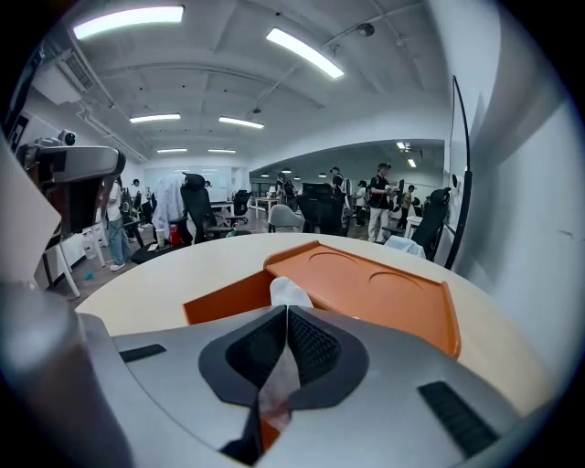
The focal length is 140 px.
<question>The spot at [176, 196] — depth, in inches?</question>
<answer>The depth is 44.9in.</answer>
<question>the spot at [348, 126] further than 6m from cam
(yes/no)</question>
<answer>No.</answer>
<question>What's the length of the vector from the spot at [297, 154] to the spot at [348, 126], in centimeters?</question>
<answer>Around 182.5cm, point to point.</answer>
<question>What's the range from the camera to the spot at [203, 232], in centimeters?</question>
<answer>I'd say 120.6cm.</answer>
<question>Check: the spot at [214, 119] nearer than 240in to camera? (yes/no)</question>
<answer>Yes.</answer>
